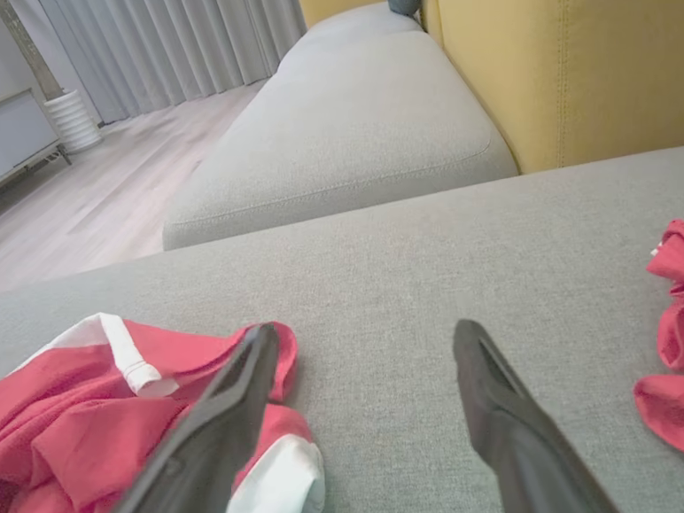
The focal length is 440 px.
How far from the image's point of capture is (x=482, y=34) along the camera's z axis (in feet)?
2.52

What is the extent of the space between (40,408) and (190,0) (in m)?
3.92

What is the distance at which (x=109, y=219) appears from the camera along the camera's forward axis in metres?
1.87

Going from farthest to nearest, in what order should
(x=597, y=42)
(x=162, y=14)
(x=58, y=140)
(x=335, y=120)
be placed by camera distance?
1. (x=162, y=14)
2. (x=58, y=140)
3. (x=335, y=120)
4. (x=597, y=42)

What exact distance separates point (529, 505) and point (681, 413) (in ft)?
0.55

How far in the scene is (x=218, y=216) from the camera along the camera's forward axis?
671mm

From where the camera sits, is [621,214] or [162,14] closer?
[621,214]

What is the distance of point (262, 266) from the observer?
402 mm

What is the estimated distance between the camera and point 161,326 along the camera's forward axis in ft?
1.18

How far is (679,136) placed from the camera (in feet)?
1.62

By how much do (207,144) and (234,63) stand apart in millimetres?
1548

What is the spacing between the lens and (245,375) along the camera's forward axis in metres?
0.09

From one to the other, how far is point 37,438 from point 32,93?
11.033 feet

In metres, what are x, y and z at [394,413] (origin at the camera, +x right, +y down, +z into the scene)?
(0.028, 0.084, 0.227)

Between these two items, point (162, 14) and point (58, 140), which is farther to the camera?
point (162, 14)

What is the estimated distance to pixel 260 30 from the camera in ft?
11.66

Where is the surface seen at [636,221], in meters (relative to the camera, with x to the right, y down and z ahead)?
(0.214, -0.025, 0.310)
